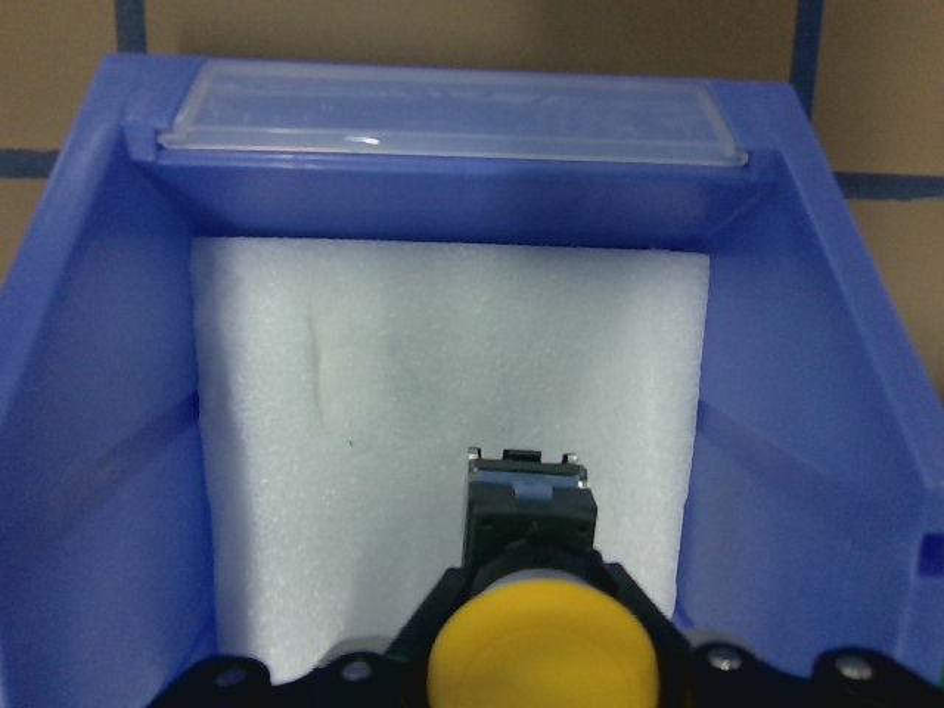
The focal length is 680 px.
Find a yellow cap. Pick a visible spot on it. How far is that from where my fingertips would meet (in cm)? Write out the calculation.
Where the fingertips would meet: at (529, 602), depth ≈ 16.0 cm
Yellow cap: at (533, 642), depth ≈ 12.0 cm
Forward = object depth − fingertip depth = 12.0 − 16.0 = -4.0 cm
Right of the fingertips ≈ -0.2 cm
Down from the fingertips ≈ -0.7 cm
Distance = √(forward² + right² + down²) = √((-4.0)² + (-0.2)² + (-0.7)²) = 4.1 cm
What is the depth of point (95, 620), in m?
0.17
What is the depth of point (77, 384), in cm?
15.8
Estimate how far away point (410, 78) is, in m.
0.20
